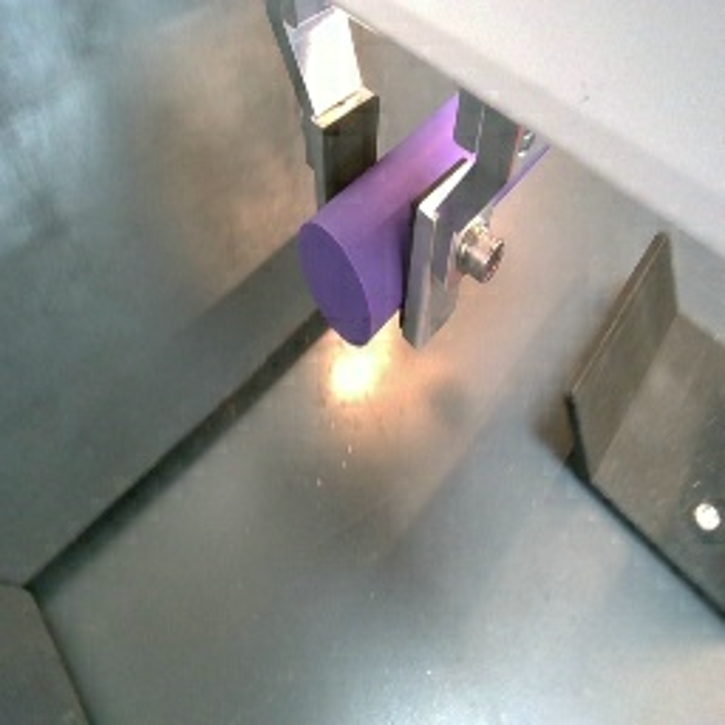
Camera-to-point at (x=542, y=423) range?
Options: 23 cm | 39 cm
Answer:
23 cm
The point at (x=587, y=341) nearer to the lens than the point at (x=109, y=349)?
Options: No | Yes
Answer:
No
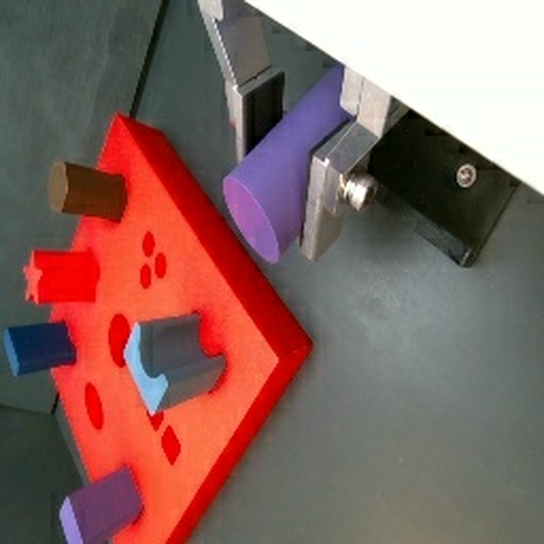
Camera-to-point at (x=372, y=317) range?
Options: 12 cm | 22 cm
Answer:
22 cm
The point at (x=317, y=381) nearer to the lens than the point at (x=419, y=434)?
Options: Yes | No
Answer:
No
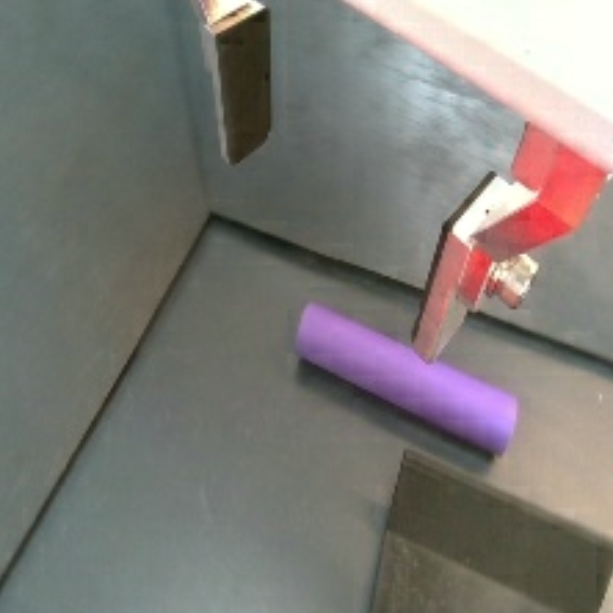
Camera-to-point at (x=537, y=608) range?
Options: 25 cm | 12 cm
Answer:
25 cm
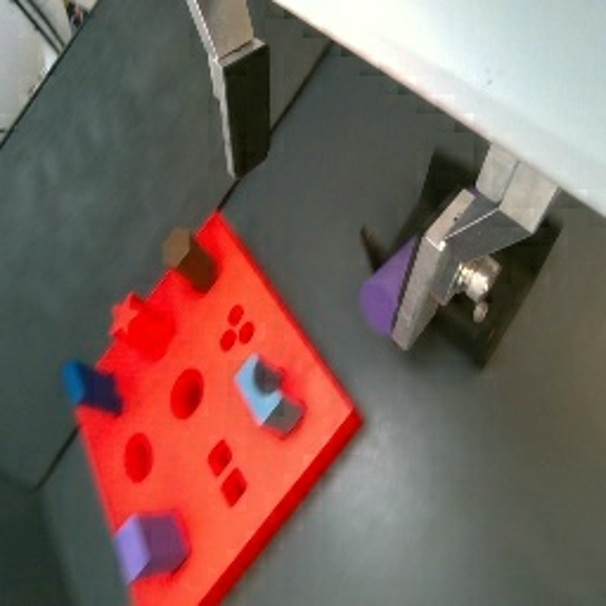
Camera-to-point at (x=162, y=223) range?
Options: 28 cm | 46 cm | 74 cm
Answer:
46 cm
